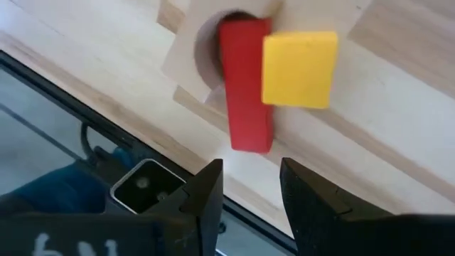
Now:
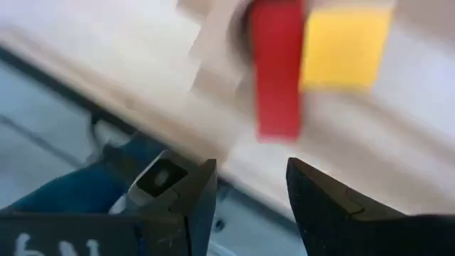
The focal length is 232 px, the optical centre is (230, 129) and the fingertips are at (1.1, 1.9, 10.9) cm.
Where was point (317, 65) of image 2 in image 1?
[276, 87]
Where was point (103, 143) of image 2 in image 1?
[92, 147]
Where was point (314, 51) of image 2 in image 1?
[271, 74]
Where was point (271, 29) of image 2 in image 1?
[237, 45]
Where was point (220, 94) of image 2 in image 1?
[197, 106]
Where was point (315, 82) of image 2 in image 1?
[275, 102]
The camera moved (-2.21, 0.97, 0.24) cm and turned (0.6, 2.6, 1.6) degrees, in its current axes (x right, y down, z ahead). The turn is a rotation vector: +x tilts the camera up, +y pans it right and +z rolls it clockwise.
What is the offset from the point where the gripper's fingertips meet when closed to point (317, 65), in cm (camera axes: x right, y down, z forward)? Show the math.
In image 1: (276, 87)
Lens distortion: small
With the camera's turn undone = (276, 87) rotated by (-0.6, -2.6, -1.6) degrees = (264, 89)
Disparity in x = 264 - 317 = -53 px
Pixels from centre = 264 - 230 = 34 px
Depth = (focal length * move right - pixels from centre * move ahead) / disparity = (232 * (-2.21) - 34 * 0.24) / (-53) = (-512.72 - 8.16) / (-53) = -520.88 / (-53) = 9.8 cm
Right of the camera = (x - centre x) * depth / focal length = (317 - 230) * 9.8 / 232 = 3.7 cm
Down from the camera = (y - centre y) * depth / focal length = (65 - 129) * 9.8 / 232 = -2.7 cm
Offset = (right, down, depth) - fingertips = (3.7, -2.7, 9.8) - (1.1, 1.9, 10.9) = (2.6, -4.6, -1.1) cm
Would closing now pinch that exact spot? no
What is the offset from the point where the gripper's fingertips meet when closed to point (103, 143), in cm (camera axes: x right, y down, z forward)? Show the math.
In image 1: (92, 147)
Lens distortion: small
With the camera's turn undone = (92, 147) rotated by (-0.6, -2.6, -1.6) degrees = (78, 154)
Disparity in x = 78 - 103 = -25 px
Pixels from centre = 78 - 230 = -152 px
Depth = (focal length * move right - pixels from centre * move ahead) / disparity = (232 * (-2.21) - (-152) * 0.24) / (-25) = (-512.72 - (-36.48)) / (-25) = -476.24 / (-25) = 19.0 cm
Right of the camera = (x - centre x) * depth / focal length = (103 - 230) * 19.0 / 232 = -10.4 cm
Down from the camera = (y - centre y) * depth / focal length = (143 - 129) * 19.0 / 232 = 1.1 cm
Offset = (right, down, depth) - fingertips = (-10.4, 1.1, 19.0) - (1.1, 1.9, 10.9) = (-11.5, -0.8, 8.1) cm
Would closing now pinch that exact spot? no
